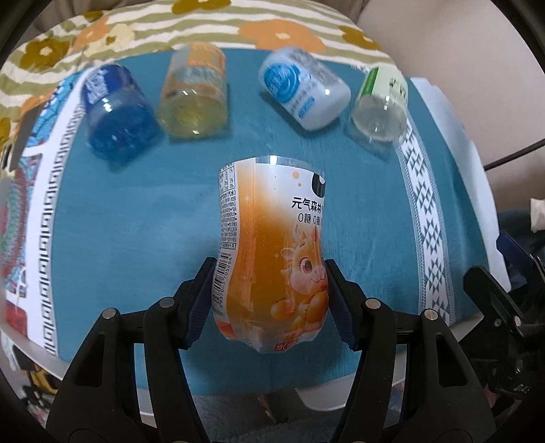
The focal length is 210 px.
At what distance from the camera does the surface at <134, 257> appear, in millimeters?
141mm

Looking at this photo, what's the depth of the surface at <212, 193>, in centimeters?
16.8cm

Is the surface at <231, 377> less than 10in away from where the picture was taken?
yes

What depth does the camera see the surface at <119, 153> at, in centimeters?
14.7cm

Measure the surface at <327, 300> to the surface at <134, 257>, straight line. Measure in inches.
5.8in

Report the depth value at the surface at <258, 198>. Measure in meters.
0.081m

